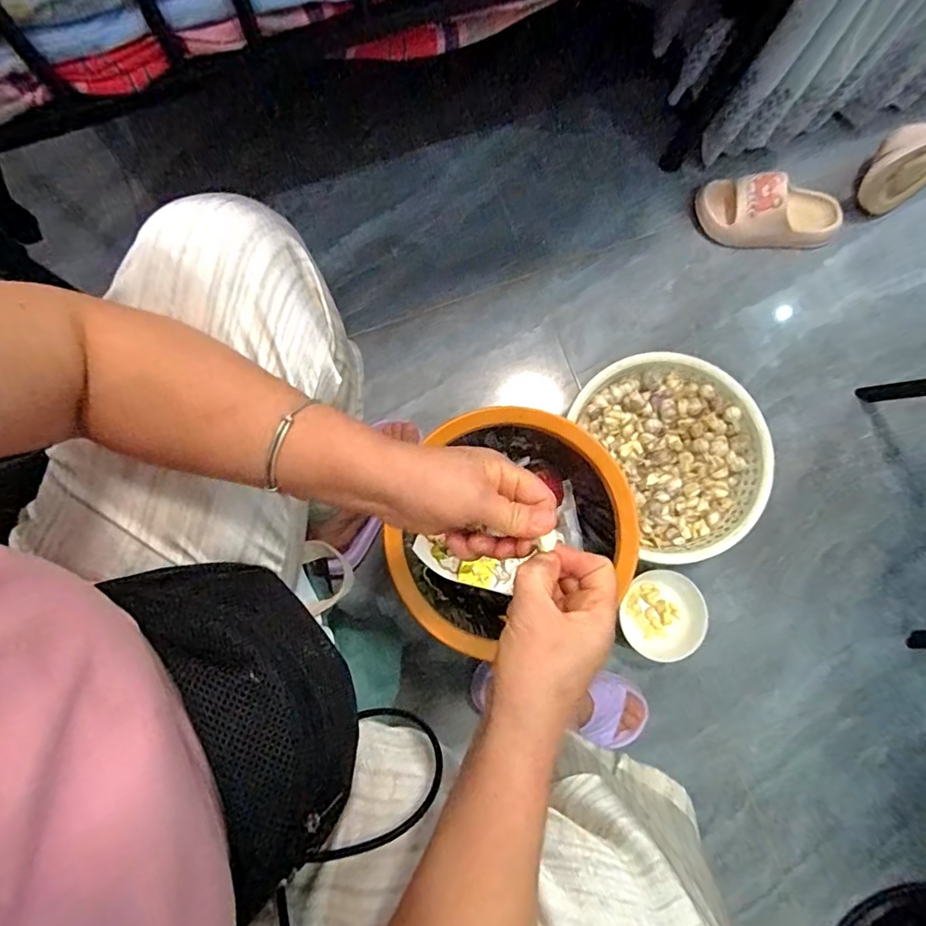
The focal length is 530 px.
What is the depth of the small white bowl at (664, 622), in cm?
77.0
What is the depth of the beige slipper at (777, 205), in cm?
87.6
